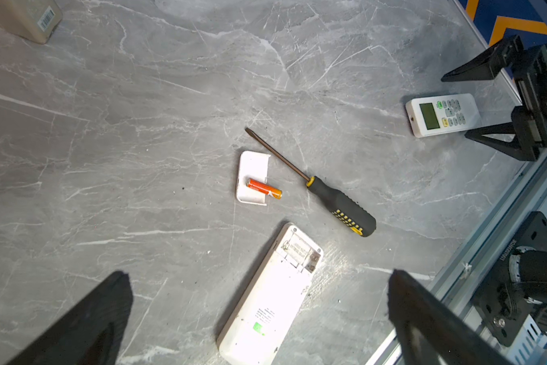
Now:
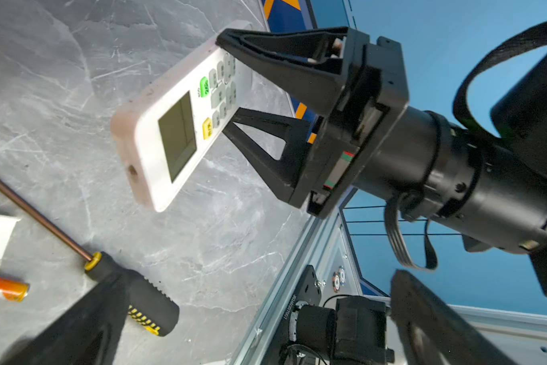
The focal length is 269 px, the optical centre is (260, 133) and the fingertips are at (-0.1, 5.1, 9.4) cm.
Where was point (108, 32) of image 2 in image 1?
[289, 34]
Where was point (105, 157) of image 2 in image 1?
[304, 118]
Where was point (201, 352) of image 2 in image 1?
[402, 262]
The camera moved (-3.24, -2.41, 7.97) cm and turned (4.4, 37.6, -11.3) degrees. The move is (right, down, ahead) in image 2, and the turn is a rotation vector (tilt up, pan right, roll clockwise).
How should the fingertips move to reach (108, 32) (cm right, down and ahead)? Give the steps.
Match in image 1: (289, 34)
Lens distortion: small, but non-square pixels can throw off triangulation
Depth: about 26.5 cm
Right of the camera: about -14.9 cm
Down from the camera: about -9.3 cm
Offset = (right, down, depth) - fingertips = (-14.9, -9.3, 26.5) - (-0.1, 5.1, 9.4) = (-14.8, -14.4, 17.1) cm
If I closed now, would that point be between the fingertips? no
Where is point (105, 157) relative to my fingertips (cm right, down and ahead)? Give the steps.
Match in image 1: (304, 118)
Lens distortion: small, but non-square pixels can throw off triangulation
Depth: about 24.1 cm
Right of the camera = (x - centre x) * depth / focal length = (105 - 260) * 24.1 / 269 = -13.9 cm
Down from the camera = (y - centre y) * depth / focal length = (157 - 133) * 24.1 / 269 = 2.2 cm
Offset = (right, down, depth) - fingertips = (-13.9, 2.2, 24.1) - (-0.1, 5.1, 9.4) = (-13.8, -2.9, 14.7) cm
If I closed now, would that point be between the fingertips? no
